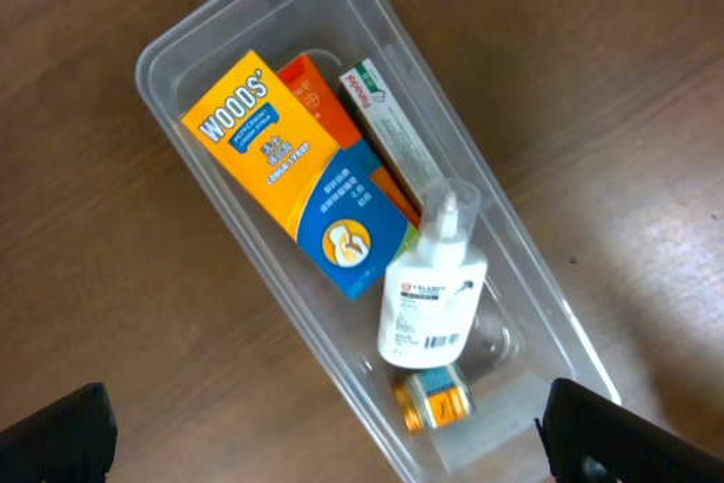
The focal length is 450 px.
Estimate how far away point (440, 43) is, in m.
0.33
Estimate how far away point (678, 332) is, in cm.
35.6
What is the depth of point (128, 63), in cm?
32.1
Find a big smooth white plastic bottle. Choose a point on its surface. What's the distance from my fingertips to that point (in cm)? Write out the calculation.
Where the fingertips would meet: pixel (328, 406), depth ≈ 9.5 cm
Big smooth white plastic bottle: pixel (433, 281), depth ≈ 26.9 cm
Forward = object depth - fingertip depth = 26.9 - 9.5 = 17.4 cm
Right of the fingertips ≈ 6.2 cm
Down from the fingertips ≈ -1.3 cm
Distance = √(forward² + right² + down²) = √(17.4² + 6.2² + (-1.3)²) = 18.5 cm
